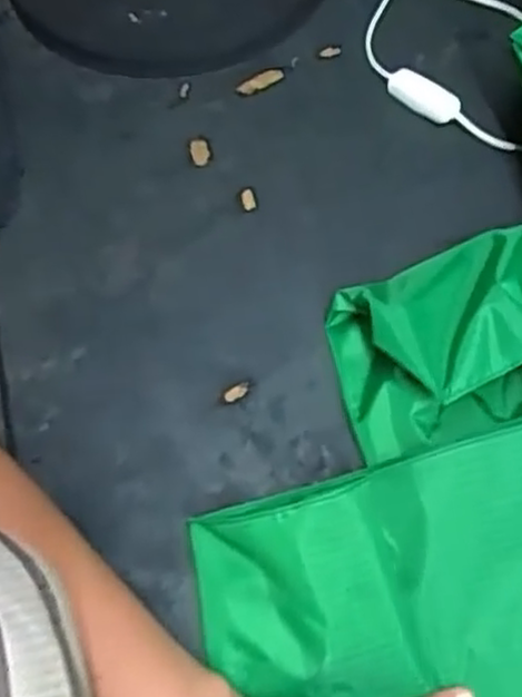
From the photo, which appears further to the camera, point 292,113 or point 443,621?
point 292,113

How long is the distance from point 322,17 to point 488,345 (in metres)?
0.333

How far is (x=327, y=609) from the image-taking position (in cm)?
41.7

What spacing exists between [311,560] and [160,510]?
10.4 centimetres

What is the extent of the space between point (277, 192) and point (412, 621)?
29.3 centimetres

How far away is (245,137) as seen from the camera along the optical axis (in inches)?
23.29

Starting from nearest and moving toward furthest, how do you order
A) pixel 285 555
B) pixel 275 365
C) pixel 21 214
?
pixel 285 555 < pixel 275 365 < pixel 21 214

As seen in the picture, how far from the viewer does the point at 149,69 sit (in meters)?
0.616

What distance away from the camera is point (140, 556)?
0.474 metres

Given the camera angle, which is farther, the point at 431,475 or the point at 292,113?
the point at 292,113

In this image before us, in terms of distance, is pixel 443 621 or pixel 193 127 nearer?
pixel 443 621

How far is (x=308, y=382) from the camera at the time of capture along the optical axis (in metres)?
0.514

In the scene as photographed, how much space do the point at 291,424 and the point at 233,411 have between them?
0.119 feet

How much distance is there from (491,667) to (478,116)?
37.1 centimetres

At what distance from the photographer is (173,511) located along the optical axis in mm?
479

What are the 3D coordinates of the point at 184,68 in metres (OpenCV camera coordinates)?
(-0.061, -0.221, 0.612)

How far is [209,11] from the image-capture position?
24.27 inches

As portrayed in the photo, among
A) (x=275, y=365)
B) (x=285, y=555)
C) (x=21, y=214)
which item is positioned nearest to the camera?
(x=285, y=555)

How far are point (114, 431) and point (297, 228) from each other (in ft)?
0.591

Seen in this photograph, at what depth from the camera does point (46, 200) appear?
0.580 metres

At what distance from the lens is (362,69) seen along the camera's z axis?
1.996 ft

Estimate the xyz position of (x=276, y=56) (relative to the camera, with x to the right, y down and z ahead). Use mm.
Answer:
(12, -233, 612)

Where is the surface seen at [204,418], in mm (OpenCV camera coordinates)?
(-33, 39, 501)
